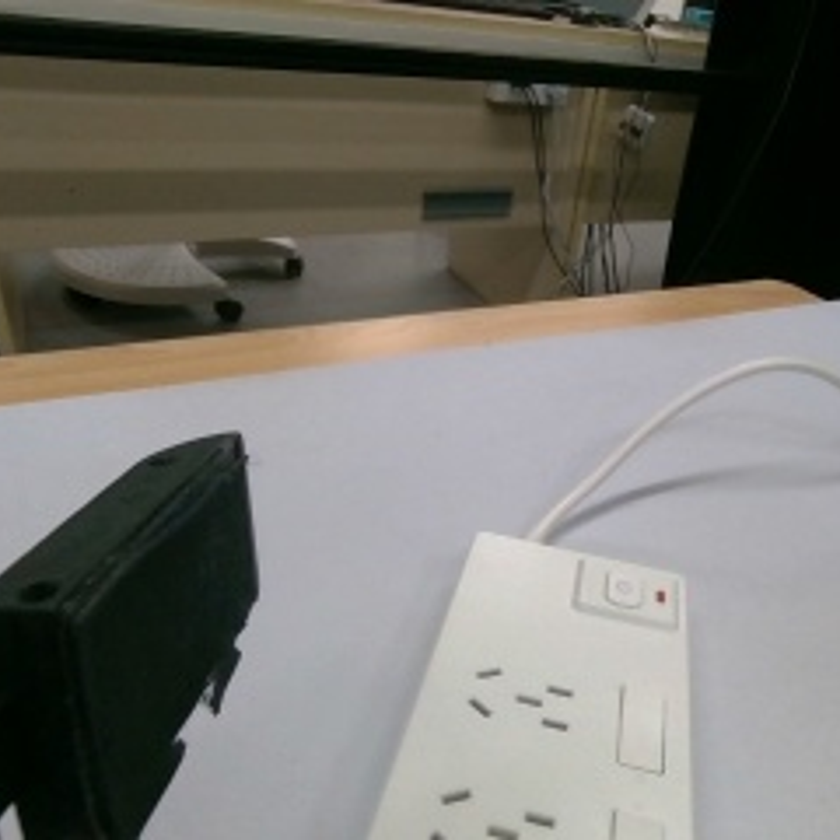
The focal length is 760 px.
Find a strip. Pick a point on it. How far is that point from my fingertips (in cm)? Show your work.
Where the fingertips would meet: pixel (562, 470), depth: about 11.4 cm
Strip: pixel (561, 719), depth: about 23.1 cm
Ahead = object depth - fingertip depth = 23.1 - 11.4 = 11.7 cm
Right of the fingertips: about 1.0 cm
Down from the fingertips: about 8.4 cm
Straight-line distance = sqrt(ahead^2 + right^2 + down^2) = sqrt(11.7^2 + 1.0^2 + 8.4^2) = 14.4 cm
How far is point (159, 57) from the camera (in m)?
1.007
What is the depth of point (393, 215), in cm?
154.8
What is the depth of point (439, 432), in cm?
40.7
